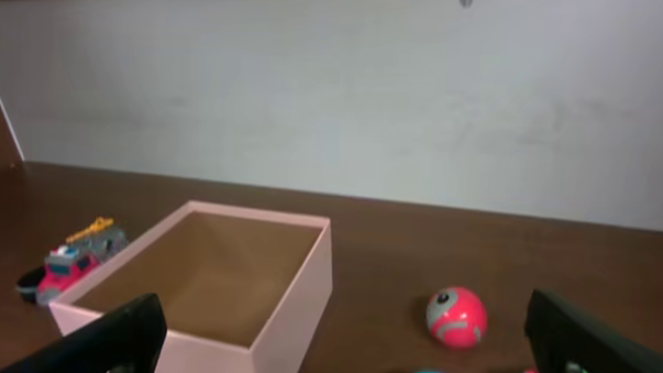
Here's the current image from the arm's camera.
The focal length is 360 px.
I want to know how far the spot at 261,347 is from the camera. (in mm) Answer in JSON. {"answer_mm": 255}
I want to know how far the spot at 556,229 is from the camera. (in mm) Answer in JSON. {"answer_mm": 569}
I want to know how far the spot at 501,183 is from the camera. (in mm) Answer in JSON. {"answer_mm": 605}
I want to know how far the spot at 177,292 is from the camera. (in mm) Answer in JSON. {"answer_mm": 440}
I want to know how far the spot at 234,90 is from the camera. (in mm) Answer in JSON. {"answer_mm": 678}
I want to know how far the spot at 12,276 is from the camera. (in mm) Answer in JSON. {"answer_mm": 487}
